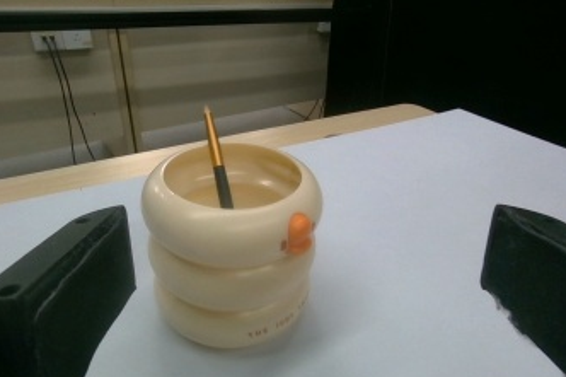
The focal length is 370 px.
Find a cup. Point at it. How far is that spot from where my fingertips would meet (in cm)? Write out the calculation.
Where the fingertips would meet: pixel (301, 219), depth ≈ 11.4 cm
Cup: pixel (231, 255), depth ≈ 17.8 cm
Ahead = object depth - fingertip depth = 17.8 - 11.4 = 6.4 cm
Right of the fingertips ≈ -2.8 cm
Down from the fingertips ≈ 2.2 cm
Distance = √(ahead² + right² + down²) = √(6.4² + (-2.8)² + 2.2²) = 7.3 cm
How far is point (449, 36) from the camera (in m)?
1.181
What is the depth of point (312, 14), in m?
1.243
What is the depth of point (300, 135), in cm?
55.5
